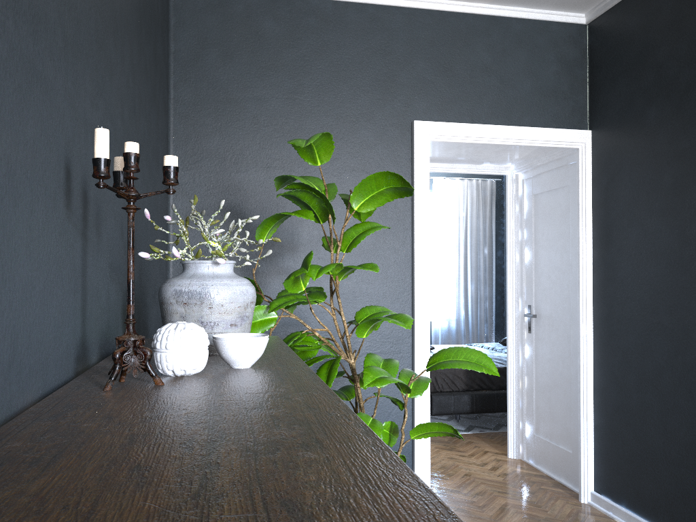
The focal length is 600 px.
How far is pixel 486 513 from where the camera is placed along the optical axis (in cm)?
350

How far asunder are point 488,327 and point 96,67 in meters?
7.58

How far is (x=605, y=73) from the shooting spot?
357 centimetres

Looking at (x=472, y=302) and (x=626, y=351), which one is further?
(x=472, y=302)

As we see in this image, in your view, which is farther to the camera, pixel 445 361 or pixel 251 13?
pixel 251 13

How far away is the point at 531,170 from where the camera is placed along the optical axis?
442cm

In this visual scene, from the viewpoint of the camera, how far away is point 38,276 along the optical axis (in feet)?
3.18

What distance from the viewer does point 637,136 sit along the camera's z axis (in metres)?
3.29

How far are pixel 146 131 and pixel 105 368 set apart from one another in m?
1.31

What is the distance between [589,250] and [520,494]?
5.23 feet

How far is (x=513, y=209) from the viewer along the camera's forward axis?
4615mm

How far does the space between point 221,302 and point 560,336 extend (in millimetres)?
3185

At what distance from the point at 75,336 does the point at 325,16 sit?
8.98 feet

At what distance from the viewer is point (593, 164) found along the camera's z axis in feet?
12.1

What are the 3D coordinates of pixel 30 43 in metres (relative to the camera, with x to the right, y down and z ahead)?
(-0.49, -0.35, 0.92)

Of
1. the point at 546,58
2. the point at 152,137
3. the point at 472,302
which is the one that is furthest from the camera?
the point at 472,302

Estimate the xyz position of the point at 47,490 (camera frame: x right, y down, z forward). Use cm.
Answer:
(-26, 19, 52)

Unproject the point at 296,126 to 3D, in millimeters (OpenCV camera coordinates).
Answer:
(-287, -804, 3368)

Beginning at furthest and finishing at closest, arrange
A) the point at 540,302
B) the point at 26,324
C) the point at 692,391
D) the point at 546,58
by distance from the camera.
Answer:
the point at 540,302
the point at 546,58
the point at 692,391
the point at 26,324

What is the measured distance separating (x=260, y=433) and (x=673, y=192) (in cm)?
295

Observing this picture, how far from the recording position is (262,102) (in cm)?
333

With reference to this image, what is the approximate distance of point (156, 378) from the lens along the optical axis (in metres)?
1.05

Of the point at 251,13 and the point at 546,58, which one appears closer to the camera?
the point at 251,13
